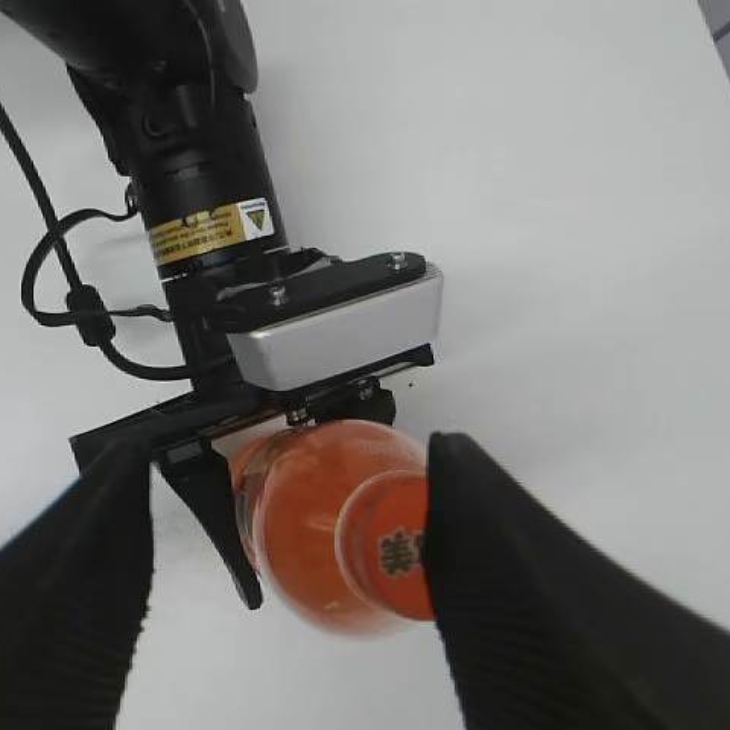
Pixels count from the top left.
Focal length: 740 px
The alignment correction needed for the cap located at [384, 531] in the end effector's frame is 2 cm right and 2 cm down.
